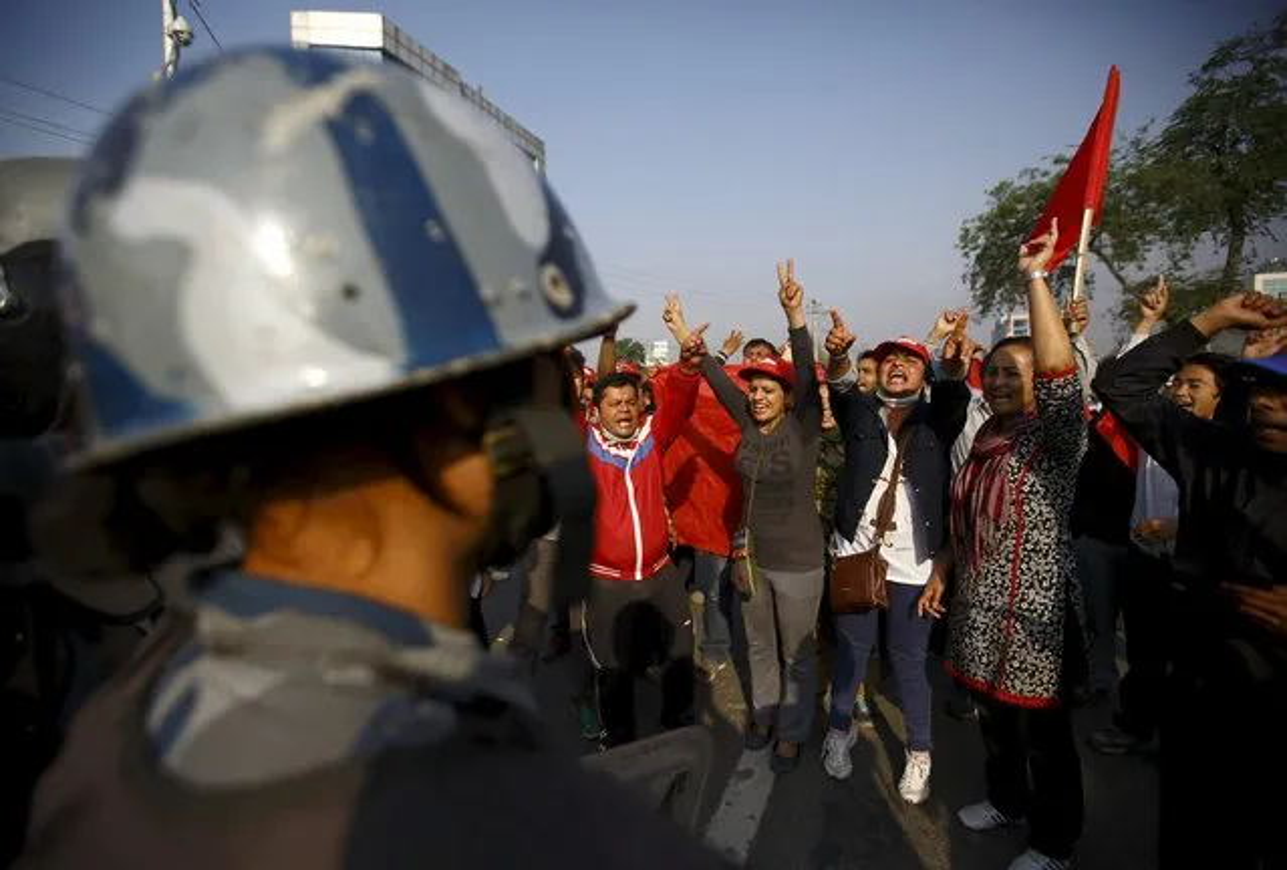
which is nearer, the man in red and white jacket located at x=637, y=548 or the point at x=977, y=653
Answer in a sentence.
Answer:
Between the man in red and white jacket located at x=637, y=548 and the point at x=977, y=653, the one that comes first in depth is the point at x=977, y=653.
What distance separates the red scarf from the camera? (in metres) Answer in a sentence.
Answer:
Seen from the camera, the red scarf lies at a depth of 2.58 m.
Could you estimate how far the woman in red cap located at x=776, y=530 is from the camera? (in metres) Answer in a sentence.
Answer:
In camera coordinates, the woman in red cap located at x=776, y=530 has a depth of 3.18 m.
How far do you reckon the dark trousers located at x=1142, y=643 is from the woman in red cap located at x=776, y=530? (in metres) Answer in a sentence.
Answer:
The Euclidean distance from the dark trousers located at x=1142, y=643 to the woman in red cap located at x=776, y=530 measures 1.75 m.
Which has more distance from the camera: the dark trousers located at x=1142, y=643 or the point at x=325, y=476? Answer in a sentence.
Answer:
For the point at x=325, y=476 versus the dark trousers located at x=1142, y=643, the deeper object is the dark trousers located at x=1142, y=643.
In this picture, how far from the camera is the man in dark jacket located at x=899, y=538? (in metres) Answer in a sentence.
Answer:
The man in dark jacket located at x=899, y=538 has a depth from the camera of 3.05 m.
What depth does the camera see the point at x=242, y=192 at? (in metres) Answer in a sentence.
Answer:
Relative to the camera, the point at x=242, y=192 sits at a depth of 1.09 m.
What's the range from the camera to the point at x=401, y=583? (in metres) Answer in a sentence.
Answer:
The photo places the point at x=401, y=583 at a depth of 1.11 m.
